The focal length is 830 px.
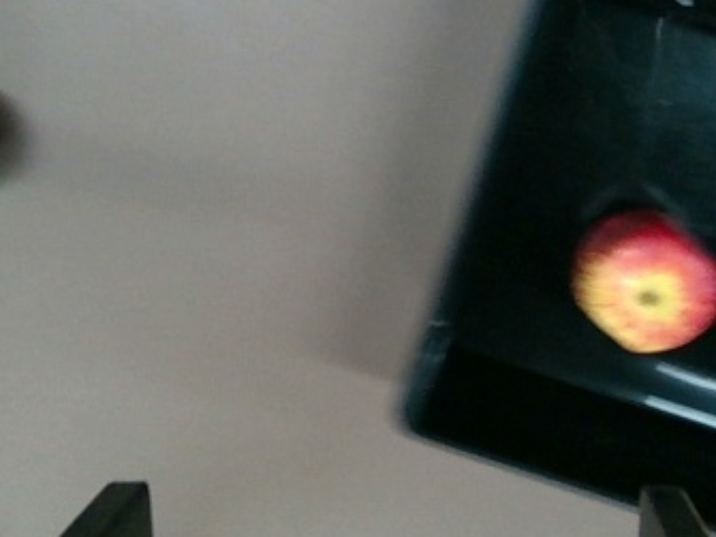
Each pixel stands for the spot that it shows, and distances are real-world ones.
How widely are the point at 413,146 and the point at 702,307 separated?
0.588 ft

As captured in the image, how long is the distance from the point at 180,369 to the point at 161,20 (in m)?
0.215

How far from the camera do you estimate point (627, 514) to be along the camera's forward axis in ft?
1.686

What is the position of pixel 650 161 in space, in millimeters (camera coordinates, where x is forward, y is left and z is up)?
(442, -162, 59)

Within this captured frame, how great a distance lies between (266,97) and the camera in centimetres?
47.6

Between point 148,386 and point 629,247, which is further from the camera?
point 148,386

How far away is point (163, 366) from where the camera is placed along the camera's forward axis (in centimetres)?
54.6

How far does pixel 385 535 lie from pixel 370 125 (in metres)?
0.269

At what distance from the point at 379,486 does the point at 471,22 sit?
295mm

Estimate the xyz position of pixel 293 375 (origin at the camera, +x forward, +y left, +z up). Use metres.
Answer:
(0.529, 0.039, -0.066)

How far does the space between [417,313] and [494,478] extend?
0.119 metres

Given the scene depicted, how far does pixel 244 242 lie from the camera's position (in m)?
0.507

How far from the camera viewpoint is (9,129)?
0.516 metres

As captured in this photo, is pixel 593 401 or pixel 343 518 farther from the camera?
pixel 343 518

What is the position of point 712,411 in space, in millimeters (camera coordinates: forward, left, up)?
(480, -211, -86)

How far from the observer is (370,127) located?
470 mm

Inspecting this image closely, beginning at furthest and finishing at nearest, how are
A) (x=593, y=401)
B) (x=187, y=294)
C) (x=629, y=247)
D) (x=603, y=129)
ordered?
1. (x=187, y=294)
2. (x=593, y=401)
3. (x=603, y=129)
4. (x=629, y=247)

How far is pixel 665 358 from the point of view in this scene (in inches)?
18.73

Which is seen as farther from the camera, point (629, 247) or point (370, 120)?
point (370, 120)

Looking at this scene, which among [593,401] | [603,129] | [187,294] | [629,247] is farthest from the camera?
[187,294]

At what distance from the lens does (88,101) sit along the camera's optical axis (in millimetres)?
499

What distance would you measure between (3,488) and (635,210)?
461 mm

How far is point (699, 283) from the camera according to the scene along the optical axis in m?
0.392
